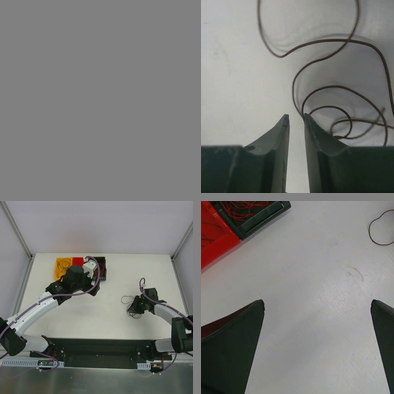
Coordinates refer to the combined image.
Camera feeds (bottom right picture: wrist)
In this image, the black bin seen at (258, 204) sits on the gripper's left.
